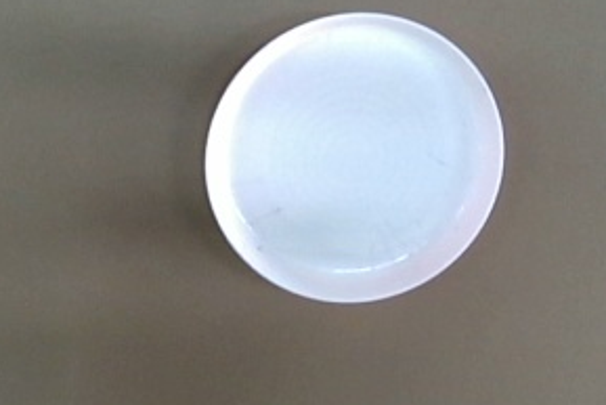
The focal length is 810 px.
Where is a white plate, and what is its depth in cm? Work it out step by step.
Location: (355, 135)
Edges: (206, 157), (502, 157)
Apparent size = 502 - 206 = 296 px
Actual size ~ 18.3 cm
Distance = focal length * actual size / apparent size = 810 * 18.3 / 296 = 50.1 cm
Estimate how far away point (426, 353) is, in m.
0.560
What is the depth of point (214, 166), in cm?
49.6
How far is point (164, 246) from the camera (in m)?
0.526
